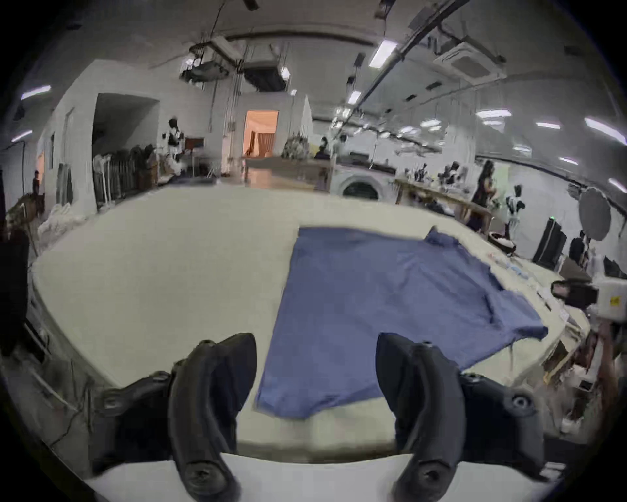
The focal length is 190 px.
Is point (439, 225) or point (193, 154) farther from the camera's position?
point (193, 154)

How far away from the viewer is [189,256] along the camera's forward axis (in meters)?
0.33

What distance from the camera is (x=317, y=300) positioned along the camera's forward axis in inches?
11.30

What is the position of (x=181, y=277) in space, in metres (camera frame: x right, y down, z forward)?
(-0.235, 0.046, 0.276)

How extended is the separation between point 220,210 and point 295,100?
21.398 feet

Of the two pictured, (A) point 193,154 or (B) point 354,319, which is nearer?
(B) point 354,319

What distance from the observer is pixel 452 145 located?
462.5 cm

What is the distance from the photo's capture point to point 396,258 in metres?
0.45

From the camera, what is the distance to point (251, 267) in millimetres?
341

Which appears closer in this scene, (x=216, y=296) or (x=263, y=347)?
(x=263, y=347)

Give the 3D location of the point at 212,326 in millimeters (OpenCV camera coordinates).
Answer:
(-137, 101, 215)

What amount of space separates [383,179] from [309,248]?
1460 millimetres

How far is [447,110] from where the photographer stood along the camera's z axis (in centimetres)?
449.1

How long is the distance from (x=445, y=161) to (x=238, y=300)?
25.104 feet

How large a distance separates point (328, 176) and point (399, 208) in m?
0.80

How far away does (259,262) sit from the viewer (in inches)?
14.16

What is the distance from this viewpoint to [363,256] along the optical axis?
0.43 meters

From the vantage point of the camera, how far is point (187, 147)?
12.495ft

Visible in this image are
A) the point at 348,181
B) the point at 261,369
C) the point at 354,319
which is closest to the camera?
the point at 261,369

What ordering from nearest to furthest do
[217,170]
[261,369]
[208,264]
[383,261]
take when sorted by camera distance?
[261,369], [208,264], [383,261], [217,170]

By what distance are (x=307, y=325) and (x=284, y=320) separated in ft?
0.11

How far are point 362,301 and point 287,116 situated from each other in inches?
265.75

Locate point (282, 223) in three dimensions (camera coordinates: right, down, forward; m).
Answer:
(-0.094, -0.085, 0.556)
